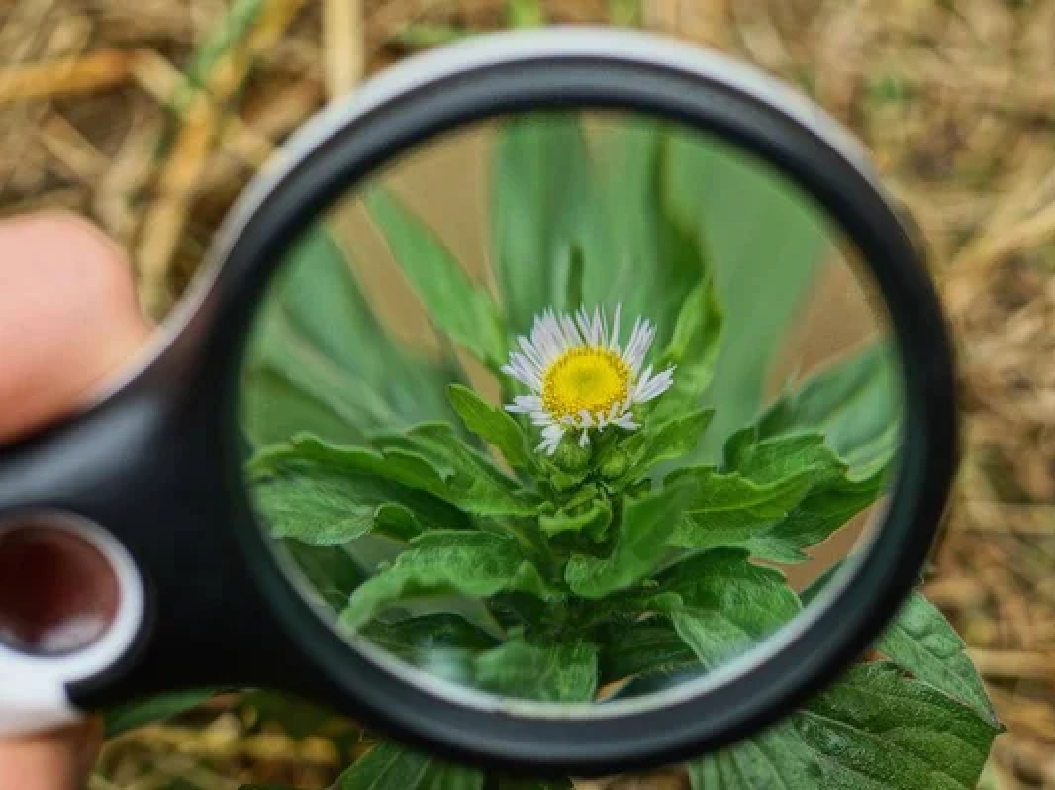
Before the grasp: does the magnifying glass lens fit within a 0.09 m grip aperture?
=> yes
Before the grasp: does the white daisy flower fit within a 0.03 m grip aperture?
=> yes
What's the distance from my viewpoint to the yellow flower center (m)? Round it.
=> roughly 0.26 m
